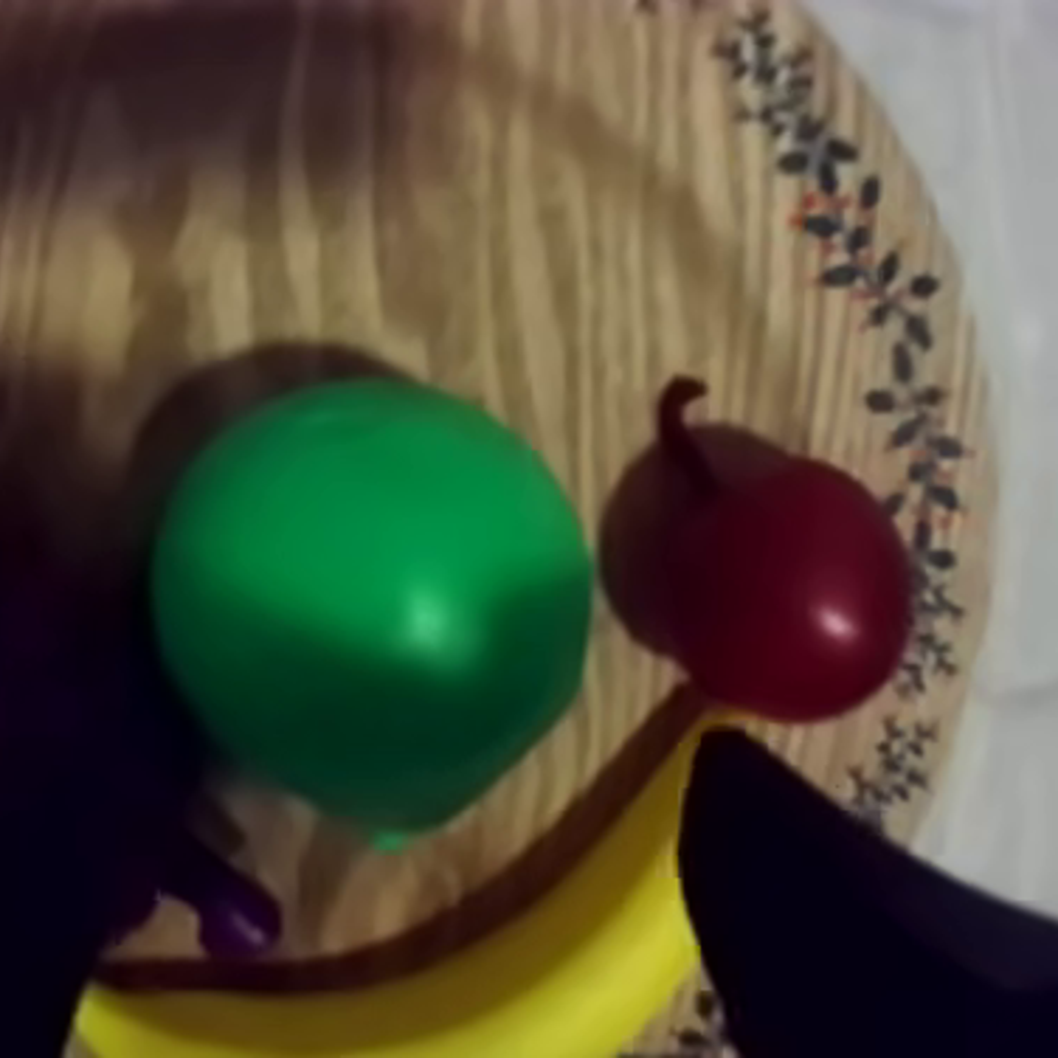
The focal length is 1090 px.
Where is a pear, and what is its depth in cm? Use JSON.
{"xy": [367, 606], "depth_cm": 14.7}
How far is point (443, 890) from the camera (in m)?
0.226
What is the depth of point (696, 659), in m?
0.200
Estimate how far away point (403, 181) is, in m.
0.195
